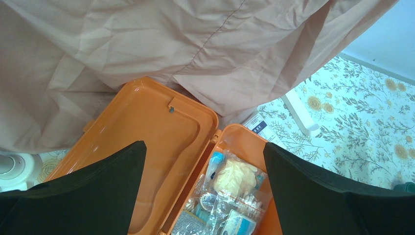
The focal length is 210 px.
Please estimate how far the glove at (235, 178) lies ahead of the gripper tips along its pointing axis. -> About 83 millimeters.
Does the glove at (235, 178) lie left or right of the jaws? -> The glove at (235, 178)? right.
